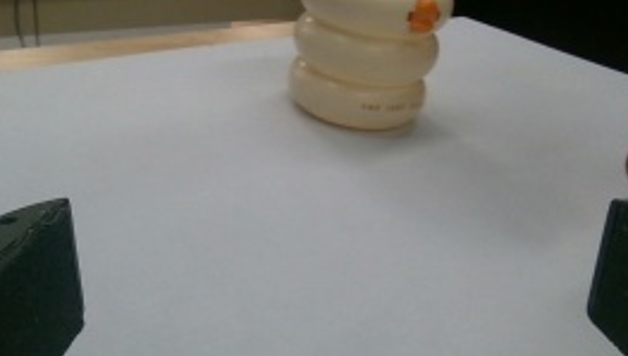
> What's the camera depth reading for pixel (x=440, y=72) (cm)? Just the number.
51.3
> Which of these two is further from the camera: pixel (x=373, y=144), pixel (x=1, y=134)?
pixel (x=373, y=144)
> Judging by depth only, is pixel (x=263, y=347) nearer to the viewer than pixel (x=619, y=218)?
No.
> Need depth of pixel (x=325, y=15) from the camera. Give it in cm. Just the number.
34.3
